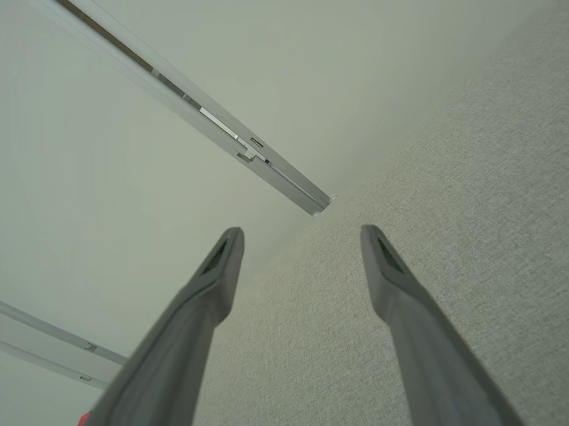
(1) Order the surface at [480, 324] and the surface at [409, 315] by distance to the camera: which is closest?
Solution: The surface at [409, 315]
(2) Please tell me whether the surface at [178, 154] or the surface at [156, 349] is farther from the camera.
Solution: The surface at [178, 154]
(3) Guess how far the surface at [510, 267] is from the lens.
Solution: 185 millimeters
